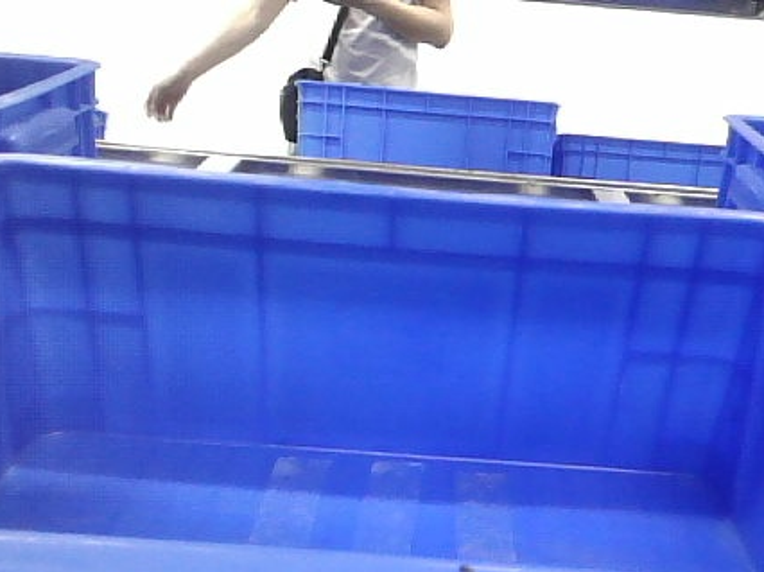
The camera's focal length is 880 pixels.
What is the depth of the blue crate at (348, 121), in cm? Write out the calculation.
Physical size ≈ 32.8 cm
Edges: (299, 118), (553, 138)
Size in the image = √((553 - 299)² + (138 - 118)²) = 255 px
Distance = focal length × physical size / size in the image = 880 × 32.8 / 255 = 113.2 cm
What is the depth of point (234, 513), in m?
0.440
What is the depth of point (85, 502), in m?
0.438
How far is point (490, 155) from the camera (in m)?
1.147
